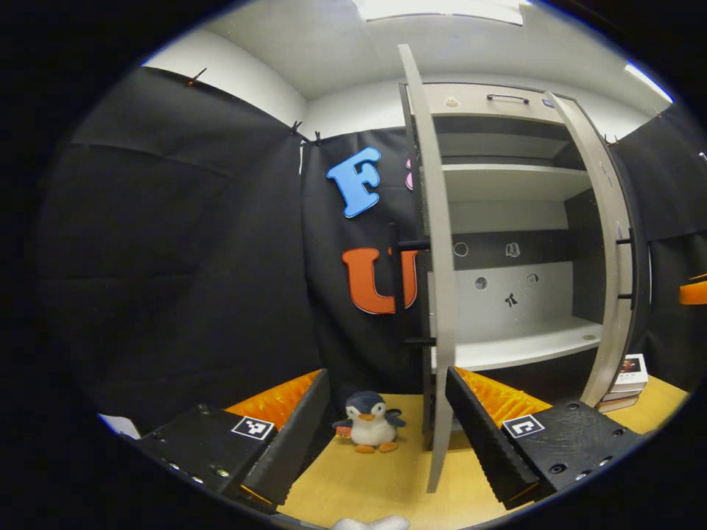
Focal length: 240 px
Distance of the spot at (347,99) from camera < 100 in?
yes
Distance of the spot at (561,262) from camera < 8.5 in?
no
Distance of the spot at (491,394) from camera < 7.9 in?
yes
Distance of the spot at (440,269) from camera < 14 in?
yes
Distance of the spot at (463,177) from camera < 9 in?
no
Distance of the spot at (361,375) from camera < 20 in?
no
